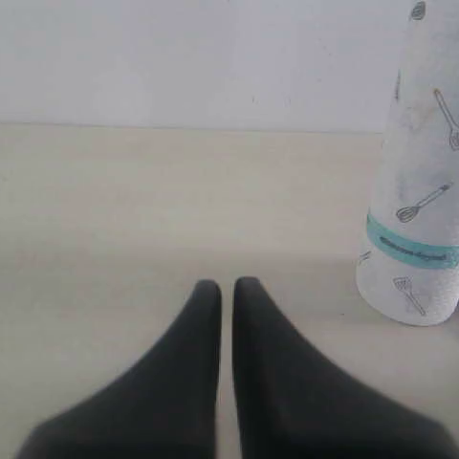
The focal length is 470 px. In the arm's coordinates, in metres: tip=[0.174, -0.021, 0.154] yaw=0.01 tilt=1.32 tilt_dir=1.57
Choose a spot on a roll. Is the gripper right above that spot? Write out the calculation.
Roll: at (440, 172)
Going straight down, the gripper lands: below the picture
Gap right in the picture: about 0.138 m
Gap up in the picture: about 0.183 m
Picture right, in the arm's axes = (cos(yaw), sin(yaw)) = (cos(0.01), sin(0.01)) = (1.000, 0.010)
Picture up, in the arm's axes = (-sin(yaw), cos(yaw)) = (-0.010, 1.000)
Move = gap right * picture right + gap up * picture up = 0.138 * (1.000, 0.010) + 0.183 * (-0.010, 1.000) = (0.136, 0.184) m
Goal = tip + move = (0.174, -0.021) + (0.136, 0.184) = (0.310, 0.163) m
Length of the move = sqrt(0.136^2 + 0.184^2) = 0.229 m
Lined up (within 0.02 m)? 0.229 >= 0.02, so no
